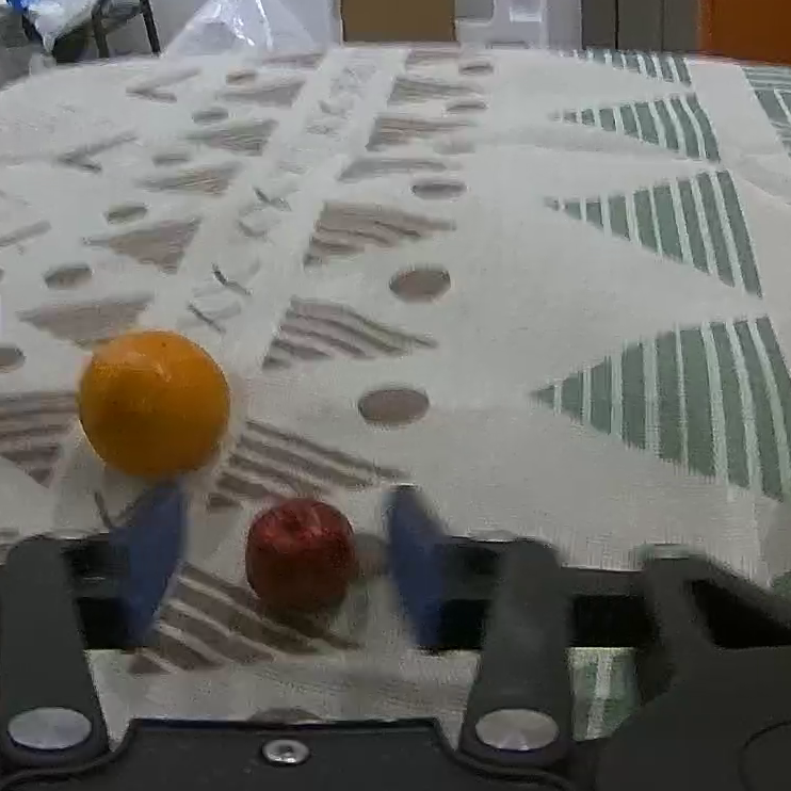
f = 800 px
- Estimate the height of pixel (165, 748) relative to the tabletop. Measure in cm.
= 9.1
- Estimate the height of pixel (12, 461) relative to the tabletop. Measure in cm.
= 0.0
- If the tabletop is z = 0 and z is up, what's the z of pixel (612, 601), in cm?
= 6.7
